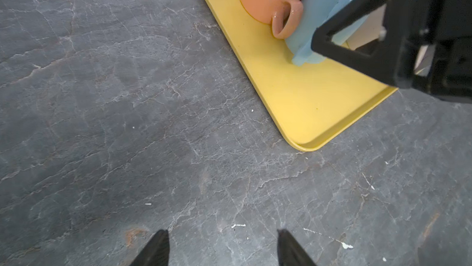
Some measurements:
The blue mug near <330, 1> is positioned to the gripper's right.
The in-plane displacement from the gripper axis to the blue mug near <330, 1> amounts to 12.5 centimeters to the right and 10.0 centimeters up.
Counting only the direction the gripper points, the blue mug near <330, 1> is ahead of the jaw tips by 20.1 centimeters.
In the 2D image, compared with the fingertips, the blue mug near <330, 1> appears higher.
